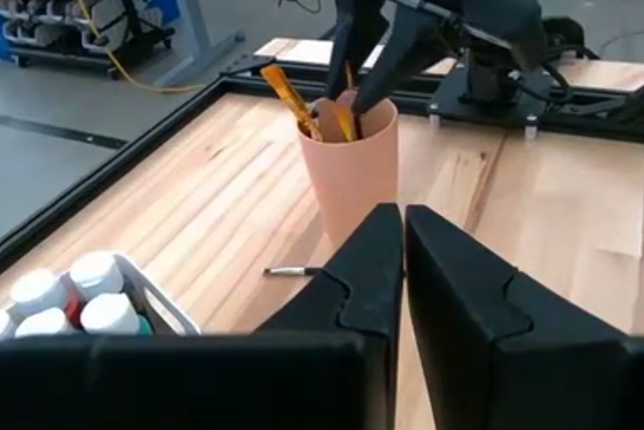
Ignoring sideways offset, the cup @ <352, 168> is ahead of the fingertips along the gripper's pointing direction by 26.3 centimetres.
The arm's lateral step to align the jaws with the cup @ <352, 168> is 1.3 centimetres left.
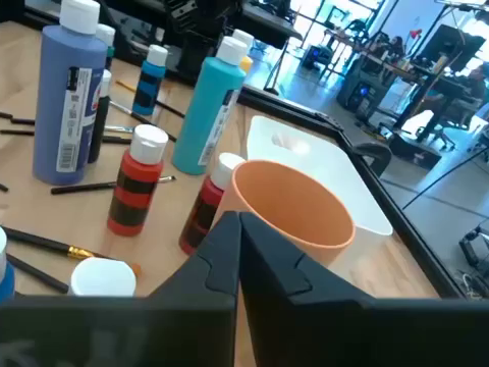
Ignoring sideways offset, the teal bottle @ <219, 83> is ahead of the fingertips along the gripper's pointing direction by 27.3 centimetres.
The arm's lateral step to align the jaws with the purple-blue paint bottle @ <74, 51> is 11.5 centimetres left.
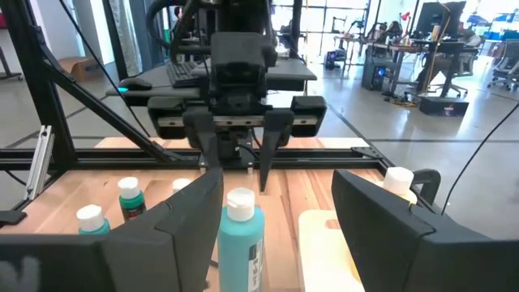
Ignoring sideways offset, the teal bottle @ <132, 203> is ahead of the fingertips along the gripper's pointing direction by 23.2 centimetres.
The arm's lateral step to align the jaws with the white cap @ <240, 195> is 2.7 centimetres left.
